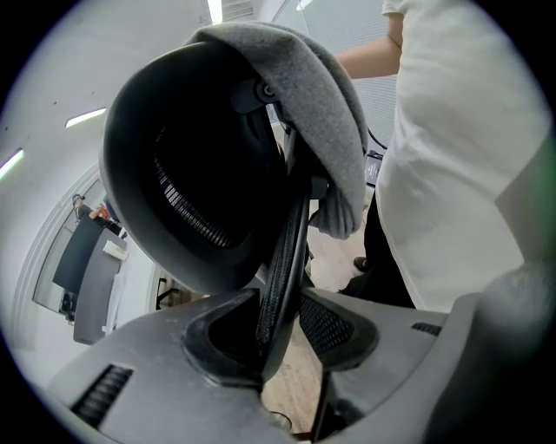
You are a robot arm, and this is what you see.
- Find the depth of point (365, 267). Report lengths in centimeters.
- Roughly 95.1 cm.
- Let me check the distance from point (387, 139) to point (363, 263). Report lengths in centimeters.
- 110.5 cm
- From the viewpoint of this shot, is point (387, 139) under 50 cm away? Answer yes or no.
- no
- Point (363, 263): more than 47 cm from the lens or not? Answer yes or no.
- yes
